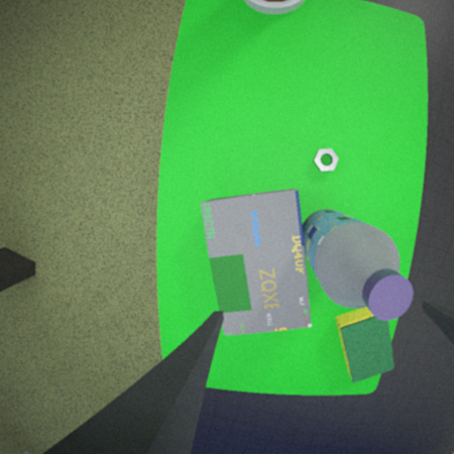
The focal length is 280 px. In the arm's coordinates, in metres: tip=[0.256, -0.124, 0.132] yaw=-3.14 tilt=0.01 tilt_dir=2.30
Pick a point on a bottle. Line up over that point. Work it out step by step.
Bottle: pixel (356, 263)
Going straight down, the gripper lands at: (297, 242)
Offset right in the image: about 0.030 m
Offset up in the image: about 0.007 m, after correcting for the viewing angle (in raw pixels, the point is below the landing spot)
Image right, in the arm's axes = (cos(yaw), sin(yaw)) = (cos(-3.14), sin(-3.14)) = (-1.000, -0.002)
Image up, in the arm's axes = (-sin(yaw), cos(yaw)) = (0.002, -1.000)
Move = offset right * image right + offset up * image up = 0.030 * (-1.000, -0.002) + 0.007 * (0.002, -1.000) = (-0.030, -0.007) m
New position = tip + move = (0.256, -0.124) + (-0.030, -0.007) = (0.226, -0.131) m
Distance to move = sqrt((-0.030)^2 + (-0.007)^2) = 0.031 m
Lined up before moving (within 0.02 m)? 0.031 >= 0.02, so no
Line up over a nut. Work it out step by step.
Nut: pixel (330, 154)
Going straight down, the gripper lands at: (297, 242)
Offset right in the image: about 0.046 m
Offset up in the image: about 0.096 m
Image right, in the arm's axes = (cos(yaw), sin(yaw)) = (cos(-3.14), sin(-3.14)) = (-1.000, -0.002)
Image up, in the arm's axes = (-sin(yaw), cos(yaw)) = (0.002, -1.000)
Move = offset right * image right + offset up * image up = 0.046 * (-1.000, -0.002) + 0.096 * (0.002, -1.000) = (-0.046, -0.096) m
New position = tip + move = (0.256, -0.124) + (-0.046, -0.096) = (0.210, -0.220) m
Distance to move = sqrt((-0.046)^2 + (-0.096)^2) = 0.106 m
Lined up before moving (within 0.02 m)? 0.106 >= 0.02, so no
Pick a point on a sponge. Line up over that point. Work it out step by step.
Sponge: pixel (365, 344)
Going straight down, the gripper lands at: (297, 242)
Offset right in the image: about 0.097 m
Offset up in the image: about -0.148 m
Image right, in the arm's axes = (cos(yaw), sin(yaw)) = (cos(-3.14), sin(-3.14)) = (-1.000, -0.002)
Image up, in the arm's axes = (-sin(yaw), cos(yaw)) = (0.002, -1.000)
Move = offset right * image right + offset up * image up = 0.097 * (-1.000, -0.002) + (-0.148) * (0.002, -1.000) = (-0.097, 0.148) m
New position = tip + move = (0.256, -0.124) + (-0.097, 0.148) = (0.159, 0.024) m
Distance to move = sqrt((-0.097)^2 + 0.148^2) = 0.177 m
Lined up before moving (within 0.02 m)? 0.177 >= 0.02, so no
